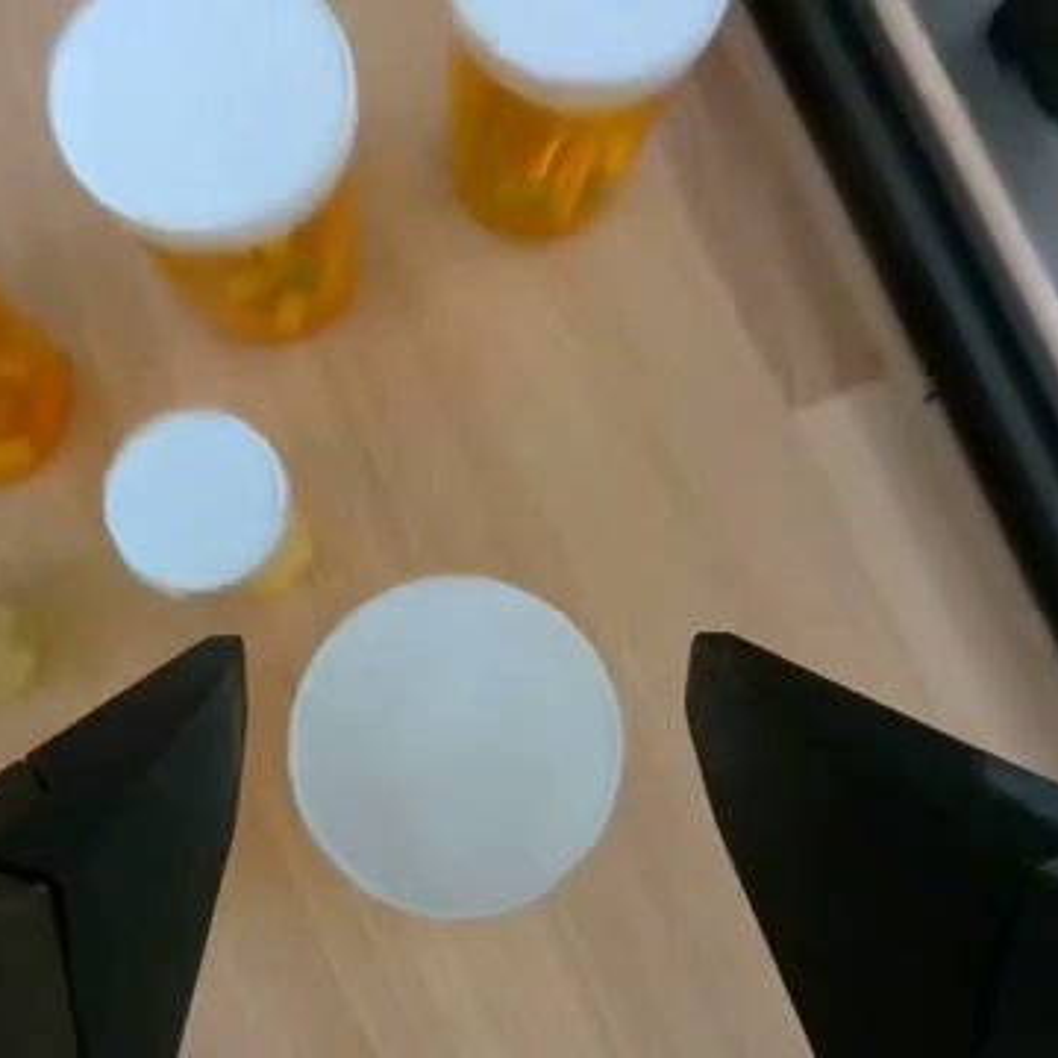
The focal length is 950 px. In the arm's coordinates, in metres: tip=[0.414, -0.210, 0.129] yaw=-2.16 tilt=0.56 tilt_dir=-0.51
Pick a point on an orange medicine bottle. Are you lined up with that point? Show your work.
Orange medicine bottle: pixel (454, 745)
Going straight down, the gripper lands at: (492, 692)
Gap right in the picture ~ -0.005 m
Gap up in the picture ~ -0.007 m
Picture right, in the arm's axes = (cos(yaw), sin(yaw)) = (cos(-2.16), sin(-2.16)) = (-0.556, -0.831)
Picture up, in the arm's axes = (-sin(yaw), cos(yaw)) = (0.831, -0.556)
Move = gap right * picture right + gap up * picture up = -0.005 * (-0.556, -0.831) + (-0.007) * (0.831, -0.556) = (-0.003, 0.008) m
Goal = tip + move = (0.414, -0.210) + (-0.003, 0.008) = (0.411, -0.202) m
Distance to move = sqrt((-0.003)**2 + 0.008**2) = 0.009 m
Lined up (within 0.02 m)? 0.009 < 0.02, so yes
